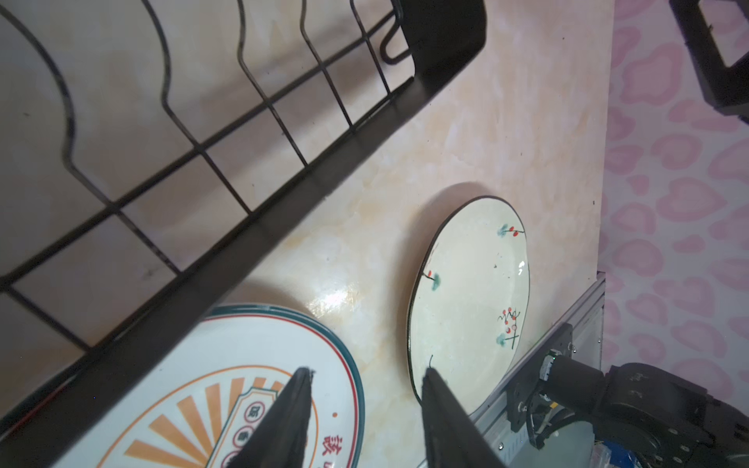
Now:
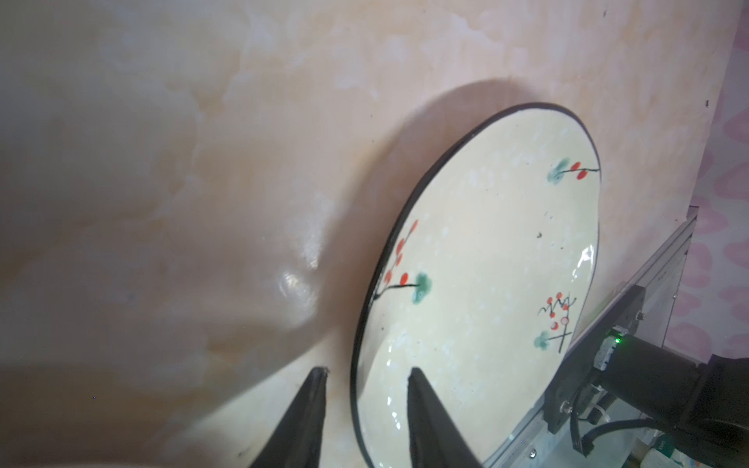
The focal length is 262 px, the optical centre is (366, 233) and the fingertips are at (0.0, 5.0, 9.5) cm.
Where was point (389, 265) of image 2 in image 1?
[425, 265]
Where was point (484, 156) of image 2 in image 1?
[466, 218]
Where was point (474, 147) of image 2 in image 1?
[461, 213]
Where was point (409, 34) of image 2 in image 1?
[434, 162]
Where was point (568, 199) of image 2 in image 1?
[509, 246]
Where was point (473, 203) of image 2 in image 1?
[461, 241]
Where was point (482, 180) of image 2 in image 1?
[465, 230]
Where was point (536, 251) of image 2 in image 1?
[494, 276]
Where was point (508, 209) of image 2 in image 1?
[477, 248]
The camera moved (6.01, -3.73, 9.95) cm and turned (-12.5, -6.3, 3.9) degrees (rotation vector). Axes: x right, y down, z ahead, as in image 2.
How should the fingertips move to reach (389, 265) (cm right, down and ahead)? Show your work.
In image 1: (425, 265)
Lens distortion: small
With the camera's turn undone = (425, 265) rotated by (12.5, 6.3, -3.9) degrees = (456, 202)
Shift in x = 456 - 389 = 67 px
Pixels from centre = 456 - 366 = 90 px
Depth = (focal length * move right - pixels from centre * move ahead) / shift = (262 * 6.01 - 90 * 9.95) / 67 = (1574.62 - 895.5) / 67 = 679.12 / 67 = 10.1 cm
Right of the camera = (x - centre x) * depth / focal length = (389 - 366) * 10.1 / 262 = 0.9 cm
Down from the camera = (y - centre y) * depth / focal length = (265 - 233) * 10.1 / 262 = 1.2 cm
From the fingertips = (right, down, depth) - fingertips = (0.9, 1.2, 10.1) - (0.0, 5.0, 9.5) = (0.9, -3.8, 0.6) cm
Is that point where the fingertips would close? no
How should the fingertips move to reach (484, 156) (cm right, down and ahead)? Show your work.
In image 1: (466, 218)
Lens distortion: small
With the camera's turn undone = (466, 218) rotated by (12.5, 6.3, -3.9) degrees = (502, 148)
Shift in x = 502 - 484 = 18 px
Pixels from centre = 502 - 366 = 136 px
Depth = (focal length * move right - pixels from centre * move ahead) / shift = (262 * 6.01 - 136 * 9.95) / 18 = (1574.62 - 1353.2) / 18 = 221.42 / 18 = 12.3 cm
Right of the camera ≈ 5.5 cm
Down from the camera ≈ -3.4 cm
From the fingertips = (right, down, depth) - fingertips = (5.5, -3.4, 12.3) - (0.0, 5.0, 9.5) = (5.5, -8.4, 2.8) cm
Is that point where the fingertips would close? no
